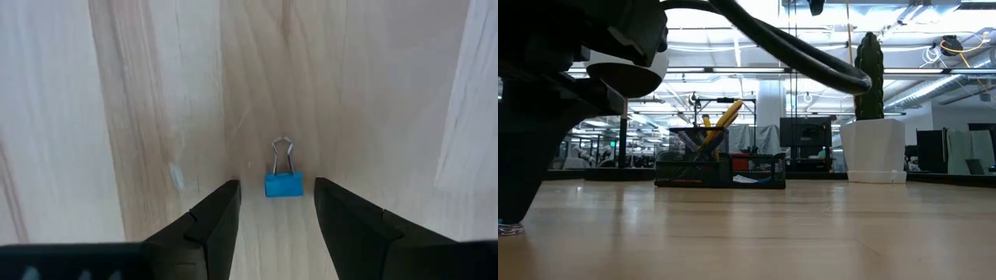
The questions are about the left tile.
L/R offset to the blue clip at (283, 184) from the tips? Give it in inches. 0.1 inches right
wrist cam: the blue clip at (283, 184) above or below the jaws' center line, how far
Give it in inches. 0.2 inches up
